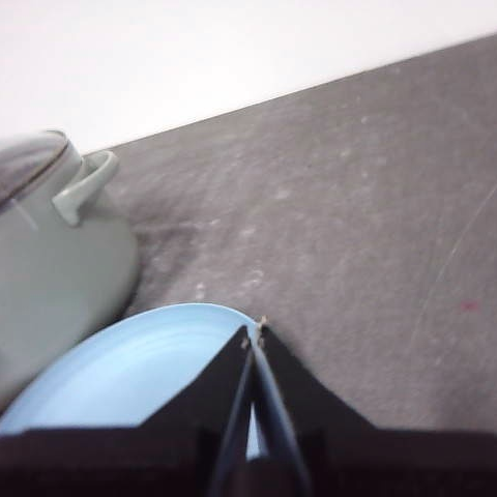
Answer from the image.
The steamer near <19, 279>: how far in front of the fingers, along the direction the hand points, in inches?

about 6.6 in

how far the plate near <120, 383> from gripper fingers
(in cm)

about 22.5 cm

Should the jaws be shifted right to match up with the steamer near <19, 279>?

nope

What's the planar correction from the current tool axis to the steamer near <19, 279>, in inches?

left by 6.1 in; down by 2.4 in

